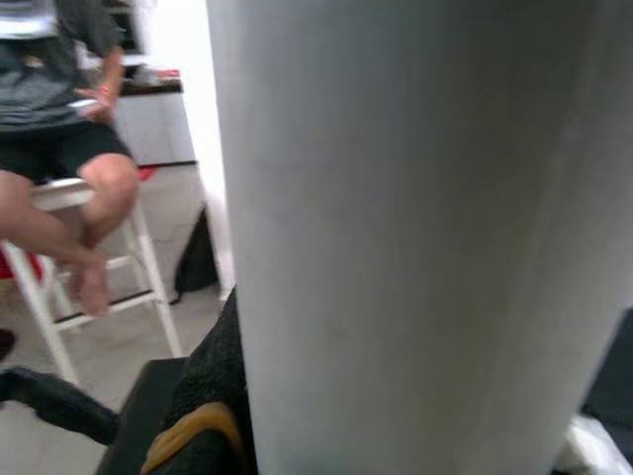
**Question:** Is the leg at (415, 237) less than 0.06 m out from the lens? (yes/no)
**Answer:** yes

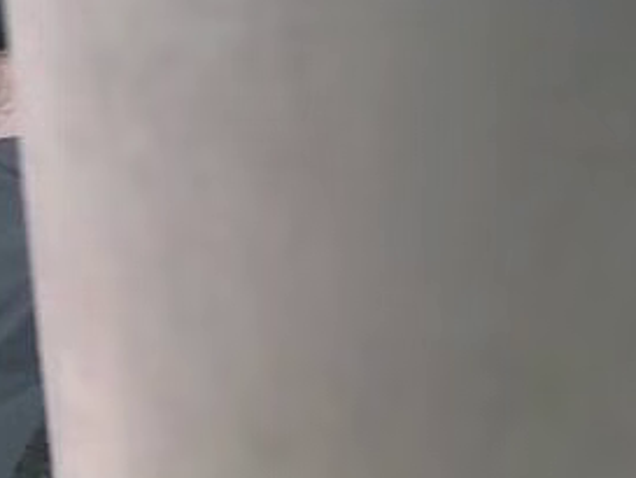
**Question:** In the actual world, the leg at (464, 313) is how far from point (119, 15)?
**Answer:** Just about 0.024 m.

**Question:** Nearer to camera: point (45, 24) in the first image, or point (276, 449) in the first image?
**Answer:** Point (276, 449) in the first image is in front.

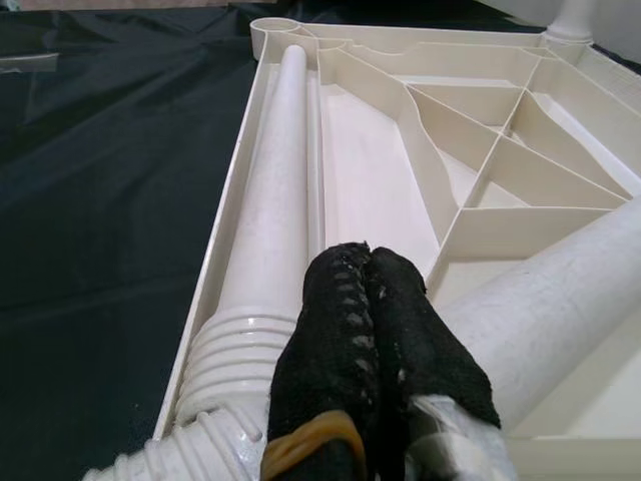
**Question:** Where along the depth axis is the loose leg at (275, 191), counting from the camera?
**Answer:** The camera is 0.165 m from the loose leg at (275, 191).

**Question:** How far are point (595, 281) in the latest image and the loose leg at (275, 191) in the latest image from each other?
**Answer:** Estimated: 0.118 m.

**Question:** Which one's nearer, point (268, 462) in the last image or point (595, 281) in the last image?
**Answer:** Point (268, 462) in the last image is closer.

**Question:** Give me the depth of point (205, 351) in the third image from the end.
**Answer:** About 0.067 m from the camera.

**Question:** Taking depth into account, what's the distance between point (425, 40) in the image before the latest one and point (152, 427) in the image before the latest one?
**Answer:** It comes to 0.027 m.

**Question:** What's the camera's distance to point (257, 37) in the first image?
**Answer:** 0.043 m from the camera.

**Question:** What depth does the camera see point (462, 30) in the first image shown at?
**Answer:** 0.033 m from the camera.

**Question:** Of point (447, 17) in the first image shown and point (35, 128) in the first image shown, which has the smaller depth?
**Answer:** Point (447, 17) in the first image shown is closer.

